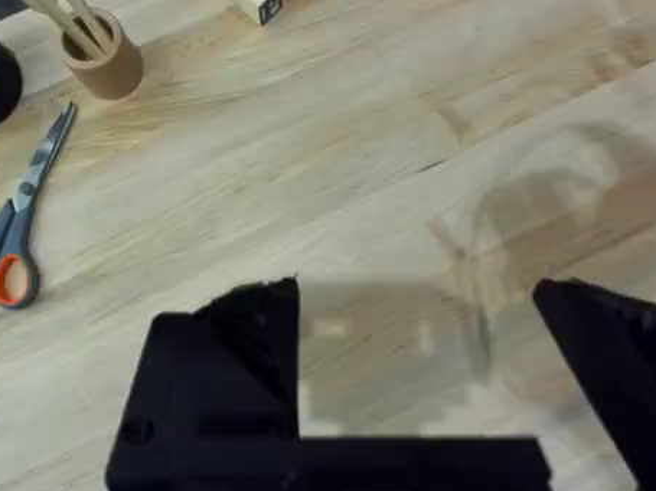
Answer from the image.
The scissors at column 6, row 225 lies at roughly 45.6 cm from the camera.
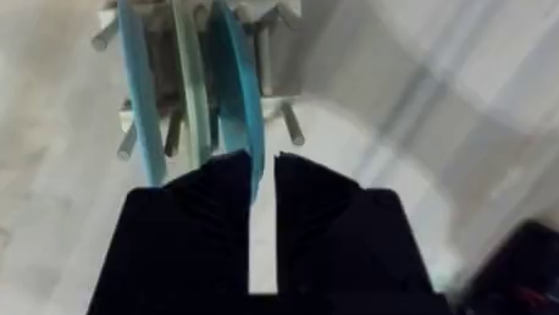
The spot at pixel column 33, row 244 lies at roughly 35.1 cm from the camera.
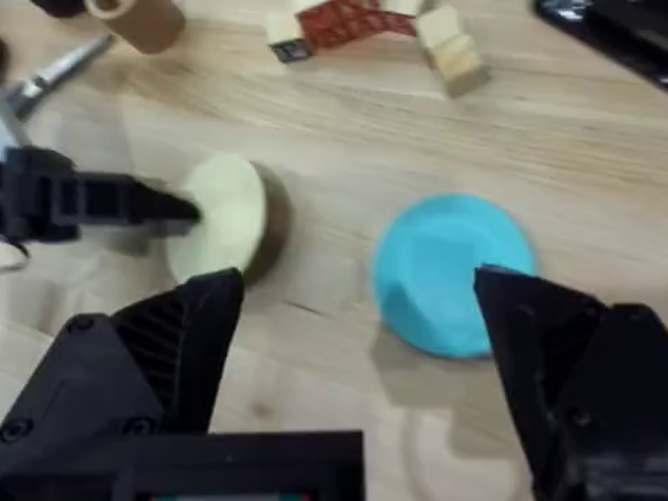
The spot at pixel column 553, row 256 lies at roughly 34.4 cm from the camera.
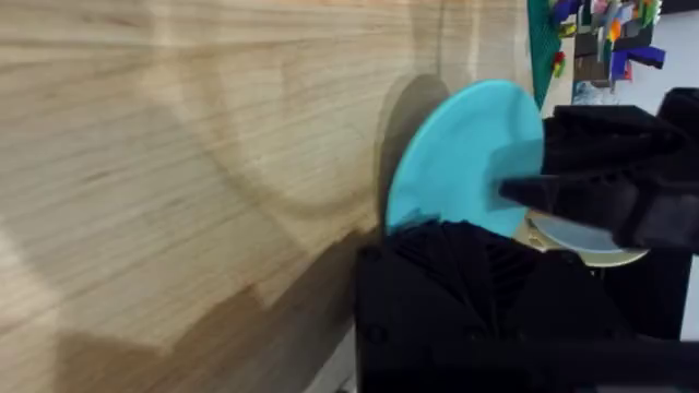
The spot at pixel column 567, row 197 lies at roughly 20.5 cm from the camera.
